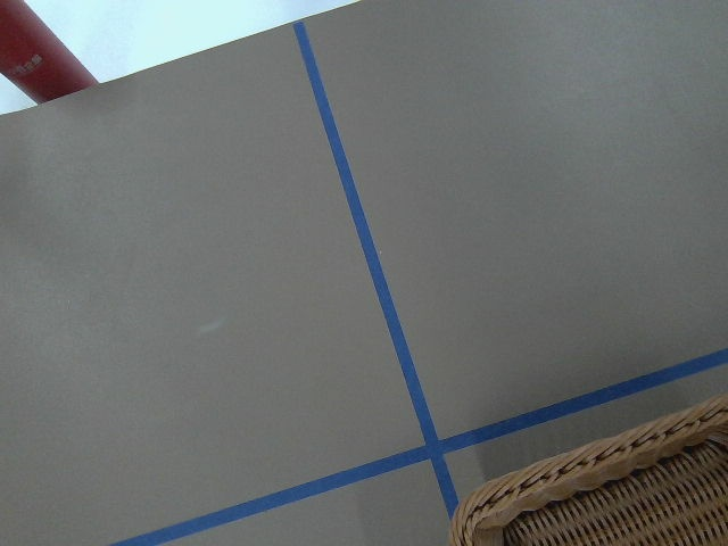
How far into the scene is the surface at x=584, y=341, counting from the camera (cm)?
40.6
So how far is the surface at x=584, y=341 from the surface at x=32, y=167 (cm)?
50.6
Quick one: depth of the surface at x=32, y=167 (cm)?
48.6
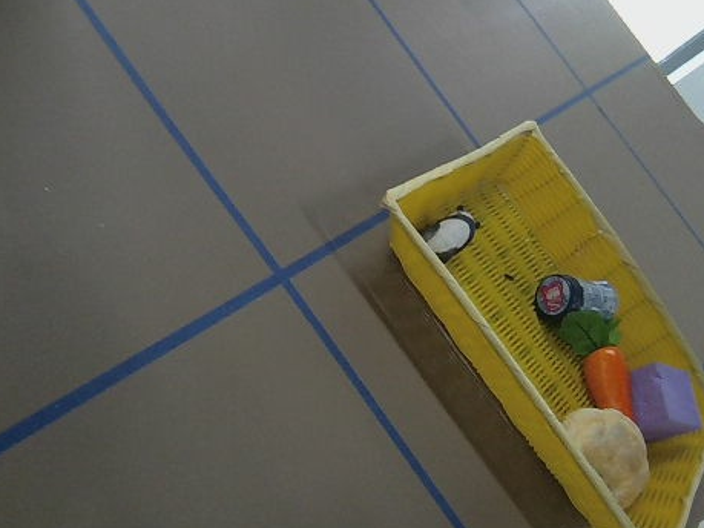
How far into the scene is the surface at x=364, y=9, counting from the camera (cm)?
84.7
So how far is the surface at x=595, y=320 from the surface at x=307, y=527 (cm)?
40.5
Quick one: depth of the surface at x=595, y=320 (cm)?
74.1
